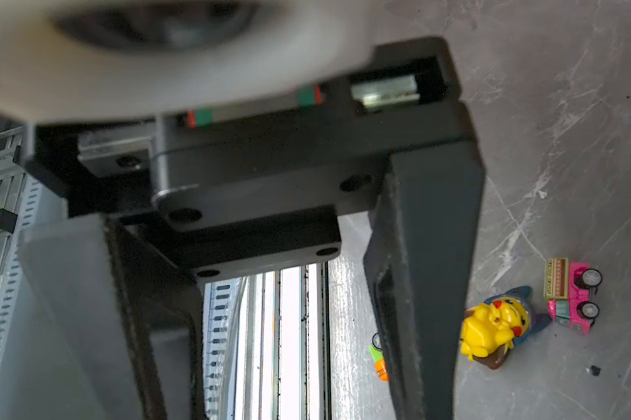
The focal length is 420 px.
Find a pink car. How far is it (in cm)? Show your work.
Pixel: (572, 279)
Edge pixels: (570, 326), (575, 262)
Size in pixels = sqrt((575 - 570)^2 + (326 - 262)^2) = 64 px
Real size ≈ 4.4 cm
Depth = focal length * real size / size in pixels = 420 * 4.4 / 64 = 28.9 cm
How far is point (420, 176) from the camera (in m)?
0.089
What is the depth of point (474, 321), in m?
0.308
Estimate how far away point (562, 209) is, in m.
0.351
